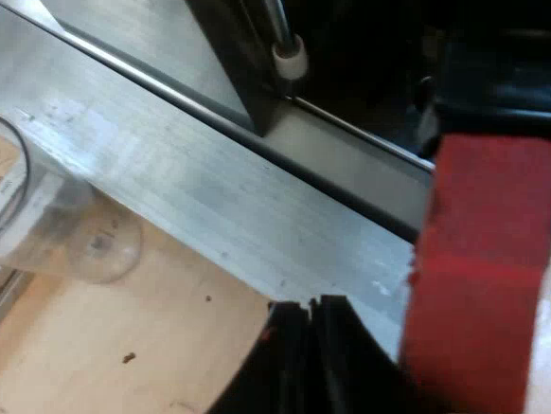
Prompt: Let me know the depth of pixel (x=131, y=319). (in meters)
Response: Estimated at 0.296m.

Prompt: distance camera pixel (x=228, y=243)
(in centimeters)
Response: Around 24.4cm.

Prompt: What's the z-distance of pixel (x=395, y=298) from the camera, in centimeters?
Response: Depth: 22.8cm.

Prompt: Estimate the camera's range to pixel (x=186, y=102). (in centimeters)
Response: I'd say 26.4cm.

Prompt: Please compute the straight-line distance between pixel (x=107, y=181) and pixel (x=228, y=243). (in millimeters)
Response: Estimated: 63mm.

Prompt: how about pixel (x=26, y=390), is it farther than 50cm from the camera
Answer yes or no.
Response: no

